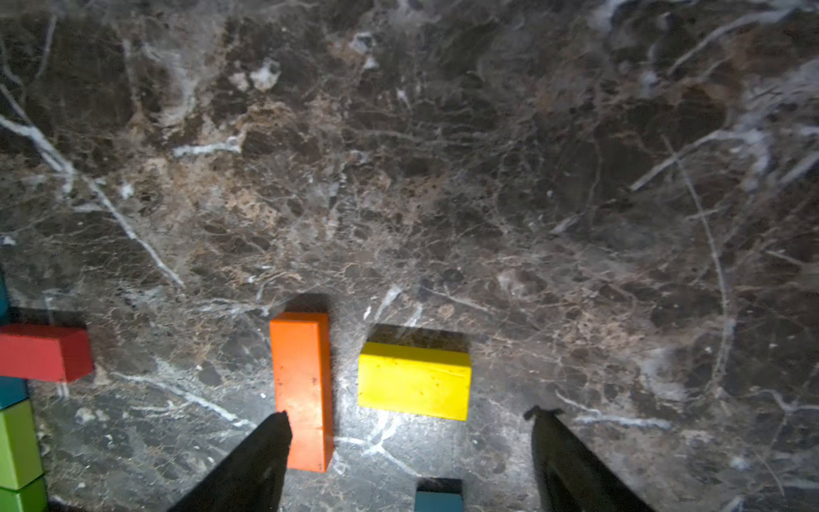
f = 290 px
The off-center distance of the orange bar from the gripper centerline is 6 centimetres to the left.
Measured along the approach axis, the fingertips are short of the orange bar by 5 centimetres.
